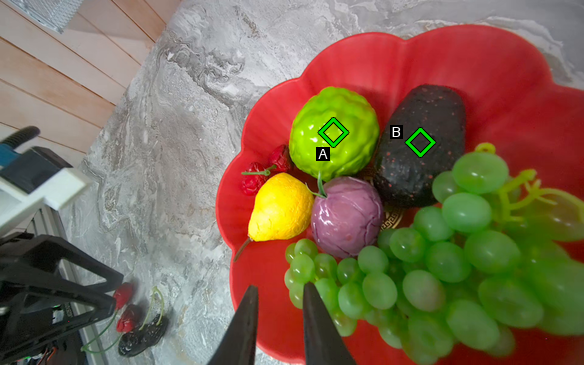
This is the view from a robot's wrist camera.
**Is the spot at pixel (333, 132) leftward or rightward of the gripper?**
right

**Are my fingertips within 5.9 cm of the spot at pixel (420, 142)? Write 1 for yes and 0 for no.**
0

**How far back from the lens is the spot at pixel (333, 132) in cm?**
13.9 cm

